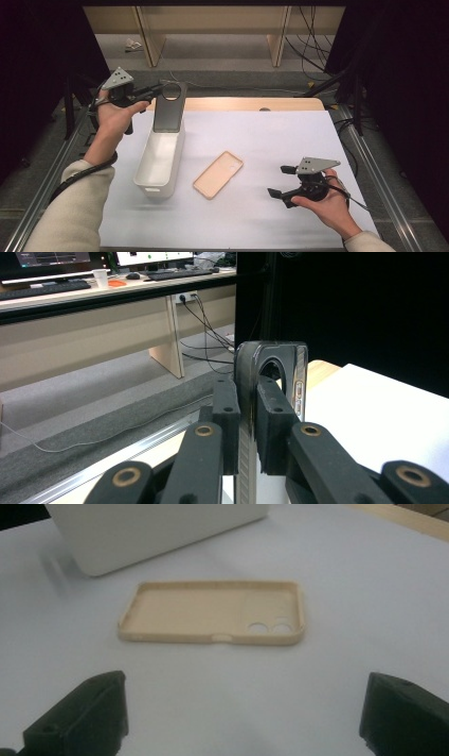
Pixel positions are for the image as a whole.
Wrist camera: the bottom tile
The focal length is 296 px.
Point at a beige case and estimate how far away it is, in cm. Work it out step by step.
Position in the image: (214, 610)
Edge pixels: (127, 609), (303, 614)
Size in the image = √((303 - 127)² + (614 - 609)²) = 176 px
Actual size ≈ 17.1 cm
Depth = focal length × actual size / size in the image = 296 × 17.1 / 176 = 28.8 cm
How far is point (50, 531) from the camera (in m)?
0.433
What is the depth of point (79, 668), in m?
0.253
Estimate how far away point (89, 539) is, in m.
0.311
